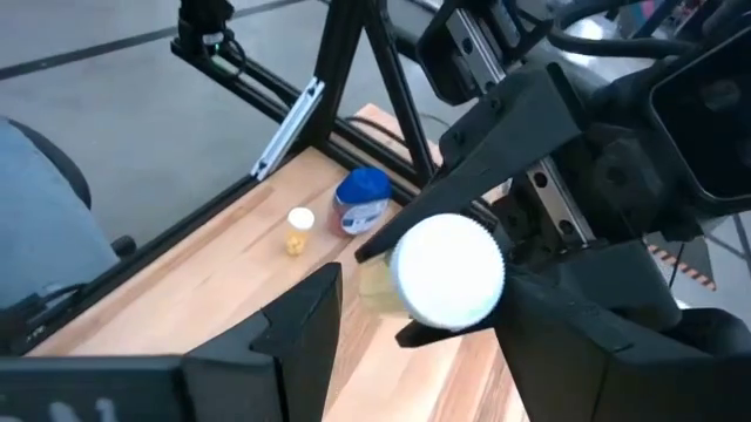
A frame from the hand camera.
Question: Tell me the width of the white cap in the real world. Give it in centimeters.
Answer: approximately 2.7 centimeters

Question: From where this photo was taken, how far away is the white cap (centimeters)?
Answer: approximately 8.8 centimeters

